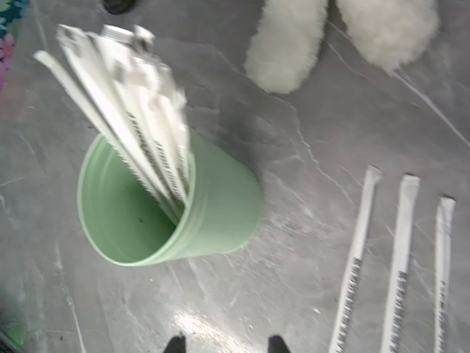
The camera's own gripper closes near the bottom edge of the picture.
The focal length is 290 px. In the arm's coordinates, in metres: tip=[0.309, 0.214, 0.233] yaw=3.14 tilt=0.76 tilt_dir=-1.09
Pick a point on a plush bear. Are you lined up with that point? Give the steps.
Plush bear: pixel (385, 0)
Going straight down, the gripper lands at: (306, 284)
Gap right in the image ≈ 0.084 m
Gap up in the image ≈ 0.226 m
Image right, in the arm's axes = (cos(yaw), sin(yaw)) = (cos(3.14), sin(3.14)) = (-1.000, 0.002)
Image up, in the arm's axes = (-sin(yaw), cos(yaw)) = (-0.002, -1.000)
Move = gap right × image right + gap up × image up = 0.084 × (-1.000, 0.002) + 0.226 × (-0.002, -1.000) = (-0.084, -0.226) m
New position = tip + move = (0.309, 0.214) + (-0.084, -0.226) = (0.225, -0.012) m
Distance to move = √((-0.084)² + (-0.226)²) = 0.241 m
Lined up (within 0.02 m)? 0.241 ≥ 0.02, so no
